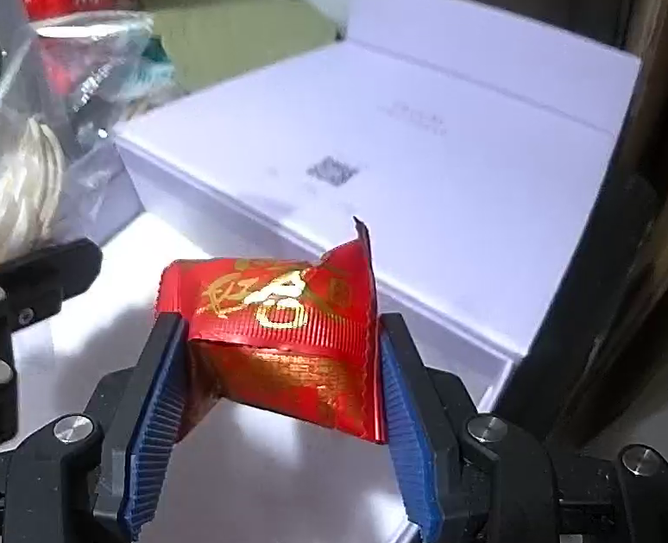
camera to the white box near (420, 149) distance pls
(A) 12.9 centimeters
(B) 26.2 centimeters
(B)
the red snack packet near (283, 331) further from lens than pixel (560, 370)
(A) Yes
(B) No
(B)
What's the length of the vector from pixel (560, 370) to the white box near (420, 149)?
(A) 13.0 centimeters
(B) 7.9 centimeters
(A)
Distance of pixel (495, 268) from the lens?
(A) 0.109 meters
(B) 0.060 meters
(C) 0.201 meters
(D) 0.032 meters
(C)
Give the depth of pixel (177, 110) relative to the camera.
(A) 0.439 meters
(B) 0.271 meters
(B)
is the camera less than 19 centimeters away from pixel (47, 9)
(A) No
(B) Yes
(A)
